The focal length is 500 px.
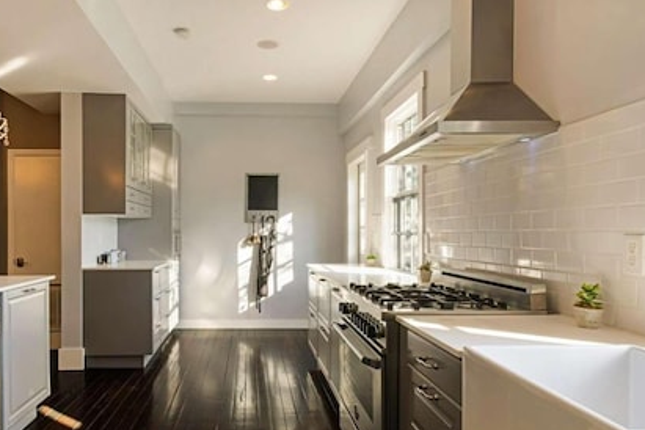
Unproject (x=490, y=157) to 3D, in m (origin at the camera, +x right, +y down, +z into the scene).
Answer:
(0.84, -0.29, 2.69)

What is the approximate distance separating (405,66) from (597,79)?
201 cm

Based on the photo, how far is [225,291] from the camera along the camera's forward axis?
6289mm

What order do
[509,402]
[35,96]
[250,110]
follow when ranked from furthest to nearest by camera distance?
[250,110]
[35,96]
[509,402]

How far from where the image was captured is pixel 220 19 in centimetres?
388

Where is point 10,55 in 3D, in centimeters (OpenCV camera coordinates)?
(-223, -114, 335)

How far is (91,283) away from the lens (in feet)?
14.2

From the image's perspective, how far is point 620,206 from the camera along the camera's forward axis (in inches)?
71.3

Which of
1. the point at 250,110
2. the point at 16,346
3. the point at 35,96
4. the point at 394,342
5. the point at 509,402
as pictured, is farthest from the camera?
the point at 250,110

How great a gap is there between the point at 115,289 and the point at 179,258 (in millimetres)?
1807

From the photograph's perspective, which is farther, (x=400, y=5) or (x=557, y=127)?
(x=400, y=5)

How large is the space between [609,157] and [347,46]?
310 cm

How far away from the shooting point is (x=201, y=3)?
3.58 m

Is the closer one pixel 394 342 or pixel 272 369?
pixel 394 342

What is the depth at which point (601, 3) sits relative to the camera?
1.91 m

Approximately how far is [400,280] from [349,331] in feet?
3.33

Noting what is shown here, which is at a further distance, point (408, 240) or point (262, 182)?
point (262, 182)

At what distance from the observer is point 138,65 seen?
14.0 ft

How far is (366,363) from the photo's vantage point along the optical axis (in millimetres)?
2280

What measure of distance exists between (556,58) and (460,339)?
49.6 inches

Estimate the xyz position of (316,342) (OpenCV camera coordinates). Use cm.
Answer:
(-7, 115, 449)

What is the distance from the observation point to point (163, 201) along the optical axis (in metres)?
5.58

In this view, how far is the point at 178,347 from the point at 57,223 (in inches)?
72.4
